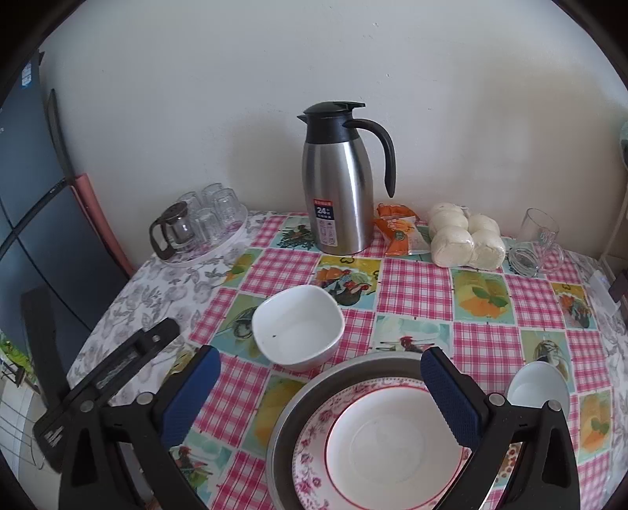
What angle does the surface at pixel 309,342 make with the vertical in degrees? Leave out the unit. 88
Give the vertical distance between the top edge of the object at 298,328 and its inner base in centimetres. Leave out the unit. 5.9
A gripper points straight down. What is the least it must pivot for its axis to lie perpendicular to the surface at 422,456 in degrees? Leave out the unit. 8
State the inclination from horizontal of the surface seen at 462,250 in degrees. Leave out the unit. 90
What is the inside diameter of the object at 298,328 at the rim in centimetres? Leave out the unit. 10.7
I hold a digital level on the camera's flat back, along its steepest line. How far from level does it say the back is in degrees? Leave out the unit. 50
